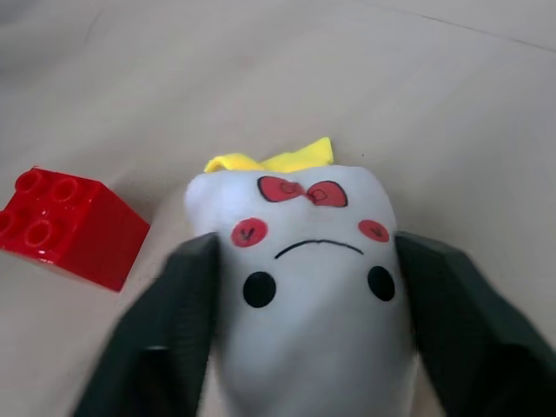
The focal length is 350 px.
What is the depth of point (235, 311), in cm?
8.3
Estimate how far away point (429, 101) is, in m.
0.153
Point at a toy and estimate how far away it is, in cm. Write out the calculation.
Pixel: (62, 221)
Edge pixels: (56, 269), (89, 180)
Apparent size = sqrt((89 - 56)**2 + (269 - 180)**2) = 95 px
True size ~ 3.0 cm
Distance from the camera = focal length * true size / apparent size = 350 * 3.0 / 95 = 11.1 cm
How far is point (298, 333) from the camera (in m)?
0.073
